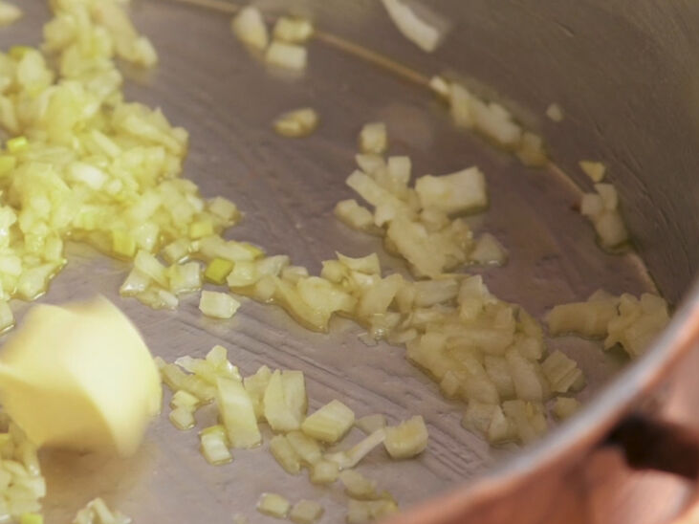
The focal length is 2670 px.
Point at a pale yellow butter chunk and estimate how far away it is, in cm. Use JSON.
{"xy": [77, 378], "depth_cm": 48.6}
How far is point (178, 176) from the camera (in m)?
0.573
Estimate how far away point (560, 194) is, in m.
0.571
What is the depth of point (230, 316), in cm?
53.9
